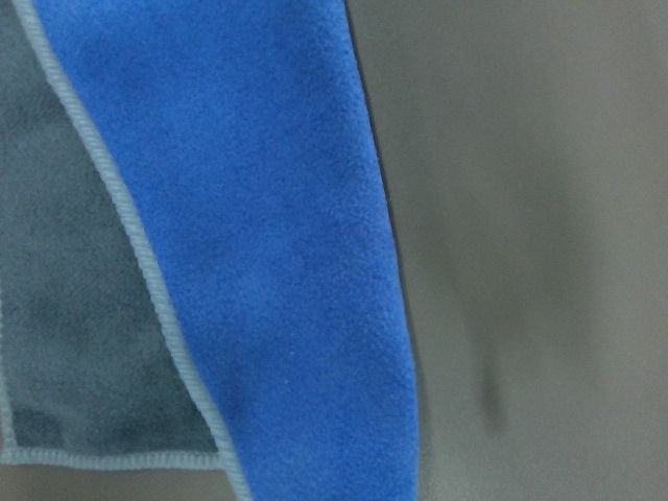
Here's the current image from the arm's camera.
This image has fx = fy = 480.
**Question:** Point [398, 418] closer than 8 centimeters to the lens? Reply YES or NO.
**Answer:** NO

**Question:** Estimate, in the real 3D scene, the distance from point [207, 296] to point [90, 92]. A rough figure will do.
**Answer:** I'd say 8 centimeters.

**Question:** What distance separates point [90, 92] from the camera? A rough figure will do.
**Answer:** Maybe 17 centimeters.

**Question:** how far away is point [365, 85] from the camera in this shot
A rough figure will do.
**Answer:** I'd estimate 17 centimeters.

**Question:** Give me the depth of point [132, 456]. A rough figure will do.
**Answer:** It's roughly 18 centimeters from the lens.

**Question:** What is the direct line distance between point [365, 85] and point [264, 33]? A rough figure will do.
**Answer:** My estimate is 4 centimeters.

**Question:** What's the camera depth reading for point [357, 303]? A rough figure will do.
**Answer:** It's 16 centimeters away.

